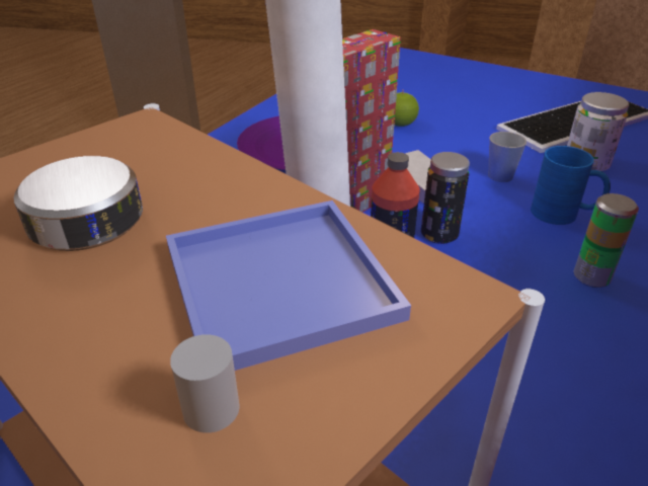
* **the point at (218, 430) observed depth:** 290 mm
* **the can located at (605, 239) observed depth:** 793 mm
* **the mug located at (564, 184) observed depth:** 931 mm
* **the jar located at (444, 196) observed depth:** 874 mm
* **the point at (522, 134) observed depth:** 1219 mm
